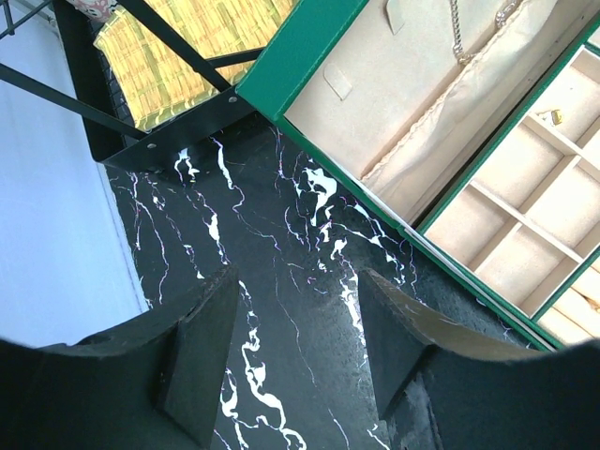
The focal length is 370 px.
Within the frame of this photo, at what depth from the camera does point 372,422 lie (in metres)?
0.329

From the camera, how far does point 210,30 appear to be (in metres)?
0.375

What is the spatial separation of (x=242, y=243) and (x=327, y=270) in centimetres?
9.5

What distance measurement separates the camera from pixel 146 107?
0.364 m

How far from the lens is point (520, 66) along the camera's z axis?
257 mm

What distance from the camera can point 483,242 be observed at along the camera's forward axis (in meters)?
0.237

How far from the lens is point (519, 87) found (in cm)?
25.7

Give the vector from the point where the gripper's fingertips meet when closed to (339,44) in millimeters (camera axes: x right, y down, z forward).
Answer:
(20, -104, 18)

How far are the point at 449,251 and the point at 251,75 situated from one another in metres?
0.171

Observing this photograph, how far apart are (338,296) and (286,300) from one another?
0.174 ft

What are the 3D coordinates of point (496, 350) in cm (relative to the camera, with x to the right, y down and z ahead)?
(3.6, 2.3, 6.7)

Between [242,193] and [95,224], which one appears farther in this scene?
[95,224]

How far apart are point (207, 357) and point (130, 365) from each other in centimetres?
5.0

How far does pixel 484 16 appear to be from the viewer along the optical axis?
0.698ft

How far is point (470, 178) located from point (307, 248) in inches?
6.80

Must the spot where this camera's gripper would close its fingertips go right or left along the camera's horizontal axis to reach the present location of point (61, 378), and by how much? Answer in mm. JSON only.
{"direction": "left", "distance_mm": 28}

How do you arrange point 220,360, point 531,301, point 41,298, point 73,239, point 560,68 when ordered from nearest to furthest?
1. point 220,360
2. point 560,68
3. point 531,301
4. point 41,298
5. point 73,239

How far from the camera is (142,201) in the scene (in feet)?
1.393

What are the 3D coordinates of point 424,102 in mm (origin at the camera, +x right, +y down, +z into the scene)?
(77, -78, 227)

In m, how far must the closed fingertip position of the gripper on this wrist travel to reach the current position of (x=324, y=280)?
0.206

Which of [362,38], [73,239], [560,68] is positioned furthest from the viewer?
[73,239]

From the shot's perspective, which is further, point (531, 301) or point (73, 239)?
point (73, 239)

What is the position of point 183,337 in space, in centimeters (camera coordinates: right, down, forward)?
(-2.7, 2.5, 8.3)

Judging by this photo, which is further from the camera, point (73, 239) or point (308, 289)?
point (73, 239)

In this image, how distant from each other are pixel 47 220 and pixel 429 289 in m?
0.393

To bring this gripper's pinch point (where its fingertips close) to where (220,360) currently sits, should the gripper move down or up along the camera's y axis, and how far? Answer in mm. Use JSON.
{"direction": "down", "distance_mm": 25}

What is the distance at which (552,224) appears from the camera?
22.7 cm
